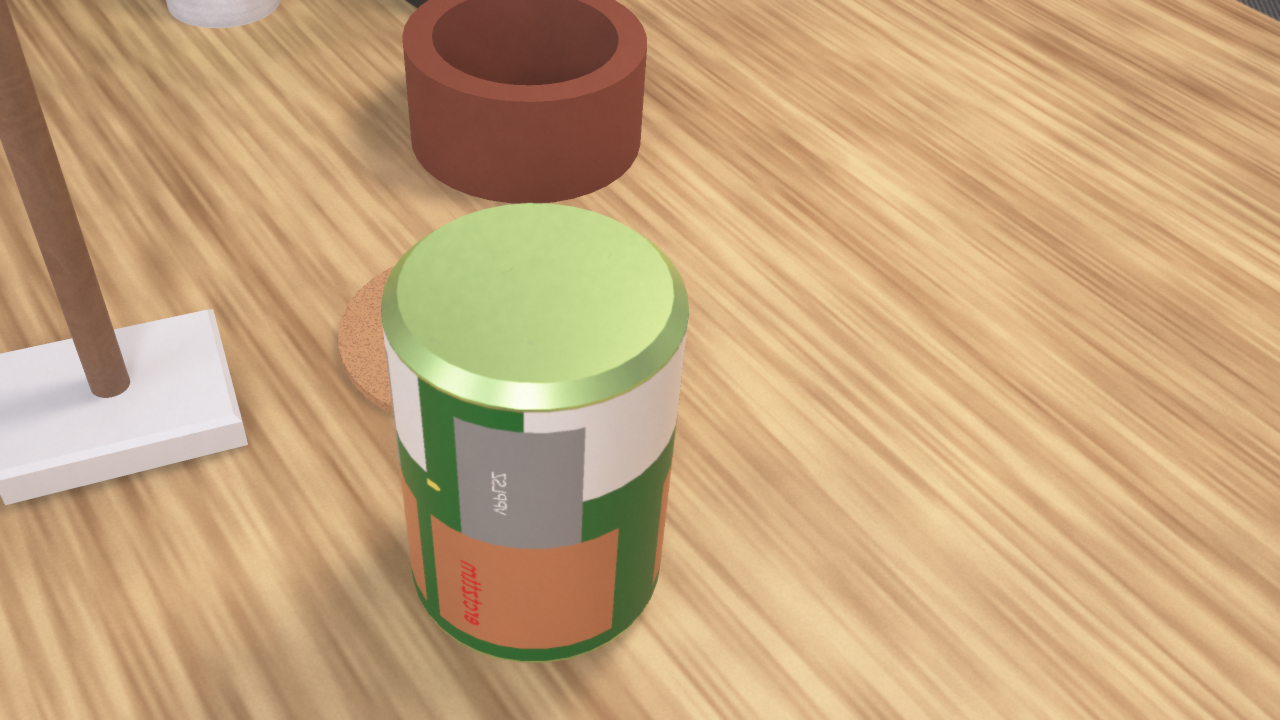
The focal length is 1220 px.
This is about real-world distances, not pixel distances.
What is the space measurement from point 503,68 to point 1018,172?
0.763 ft

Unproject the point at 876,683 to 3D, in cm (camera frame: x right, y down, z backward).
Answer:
(6.7, 9.2, -34.6)

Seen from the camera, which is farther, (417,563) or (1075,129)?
(1075,129)

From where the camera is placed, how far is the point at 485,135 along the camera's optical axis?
47.6 centimetres

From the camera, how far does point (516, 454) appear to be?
11.00 inches

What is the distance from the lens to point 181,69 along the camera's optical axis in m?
0.555

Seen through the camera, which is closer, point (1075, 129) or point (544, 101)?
point (544, 101)

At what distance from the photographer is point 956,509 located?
394 mm

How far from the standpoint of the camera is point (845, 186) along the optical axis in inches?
20.44

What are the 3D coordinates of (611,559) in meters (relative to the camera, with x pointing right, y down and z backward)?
(-0.007, 0.052, -0.318)

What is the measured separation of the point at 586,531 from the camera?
30.4 cm

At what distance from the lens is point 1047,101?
578mm

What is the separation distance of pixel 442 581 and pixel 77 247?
0.470 ft

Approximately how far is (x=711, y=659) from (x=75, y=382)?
22.0 centimetres

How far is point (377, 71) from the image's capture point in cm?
56.3

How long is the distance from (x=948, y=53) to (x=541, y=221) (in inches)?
14.31

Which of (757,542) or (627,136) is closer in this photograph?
(757,542)

